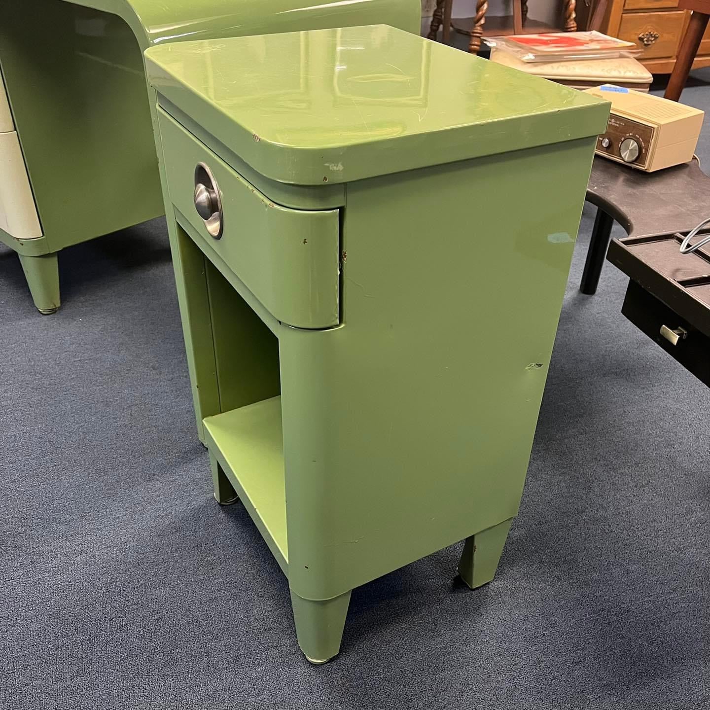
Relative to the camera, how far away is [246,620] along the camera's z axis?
0.92 m

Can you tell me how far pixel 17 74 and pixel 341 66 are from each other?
957mm

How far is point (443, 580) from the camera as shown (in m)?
0.98

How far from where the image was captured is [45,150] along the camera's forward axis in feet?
4.69

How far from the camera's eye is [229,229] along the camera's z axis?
0.64 m

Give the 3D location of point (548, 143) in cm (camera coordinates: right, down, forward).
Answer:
(18, -19, 59)

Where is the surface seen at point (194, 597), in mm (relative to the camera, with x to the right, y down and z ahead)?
(-235, 355, 953)

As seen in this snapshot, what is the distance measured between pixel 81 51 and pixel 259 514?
1.13m

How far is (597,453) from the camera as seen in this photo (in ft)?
4.00

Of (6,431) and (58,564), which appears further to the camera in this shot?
(6,431)

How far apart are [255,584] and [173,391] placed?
0.52 meters

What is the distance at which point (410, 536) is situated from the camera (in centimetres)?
80

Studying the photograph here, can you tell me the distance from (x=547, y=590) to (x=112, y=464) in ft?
2.53

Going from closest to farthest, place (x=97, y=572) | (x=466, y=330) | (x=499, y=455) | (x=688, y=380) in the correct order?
(x=466, y=330) → (x=499, y=455) → (x=97, y=572) → (x=688, y=380)

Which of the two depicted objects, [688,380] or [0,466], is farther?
[688,380]

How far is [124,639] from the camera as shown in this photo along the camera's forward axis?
0.90 meters

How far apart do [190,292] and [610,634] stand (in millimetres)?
763

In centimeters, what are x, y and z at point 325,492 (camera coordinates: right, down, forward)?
(-3, 14, 69)

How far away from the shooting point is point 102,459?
3.90 ft

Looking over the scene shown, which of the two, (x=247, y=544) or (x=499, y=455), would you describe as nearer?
(x=499, y=455)

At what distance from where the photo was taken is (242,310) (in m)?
0.99

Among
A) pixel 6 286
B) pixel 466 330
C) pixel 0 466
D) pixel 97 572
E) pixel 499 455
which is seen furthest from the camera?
pixel 6 286

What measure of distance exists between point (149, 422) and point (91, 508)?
0.22 metres
